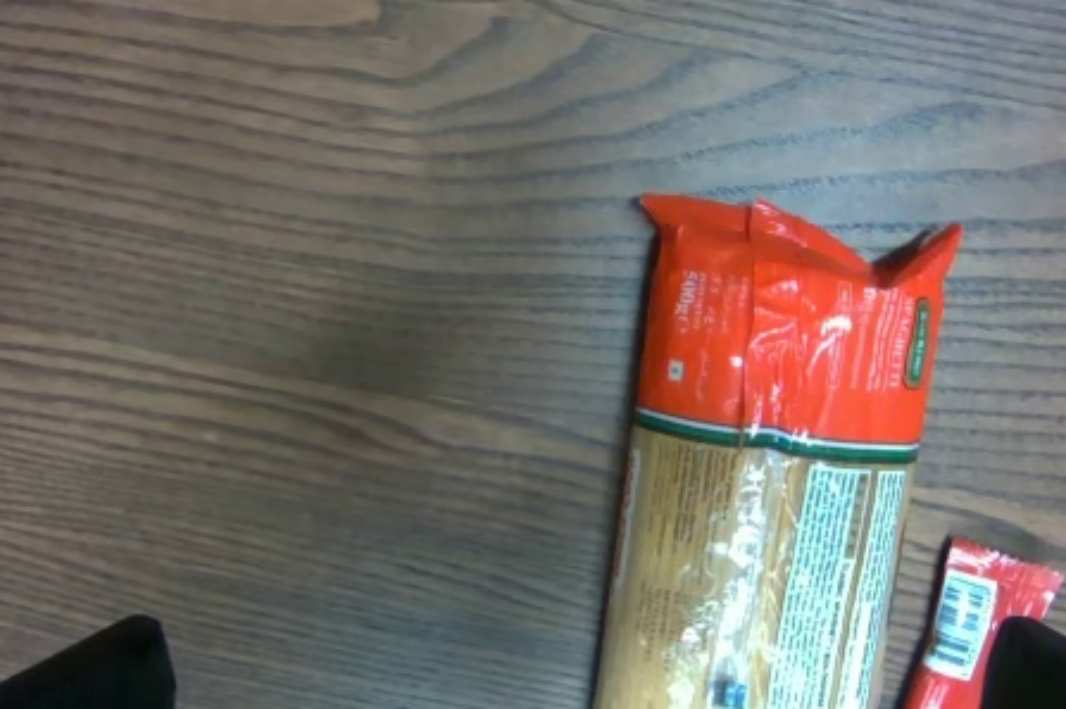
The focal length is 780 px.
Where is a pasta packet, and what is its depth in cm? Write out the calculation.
Pixel: (779, 550)
Endpoints: (621, 502), (903, 532)
Span in the image = √((903 − 621)² + (532 − 502)²) = 284 px
True span ≈ 8.1 cm
Depth = focal length × true span / span in the image = 780 × 8.1 / 284 = 22.2 cm
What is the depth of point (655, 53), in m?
0.234
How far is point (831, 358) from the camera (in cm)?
20.7
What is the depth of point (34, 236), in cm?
24.5
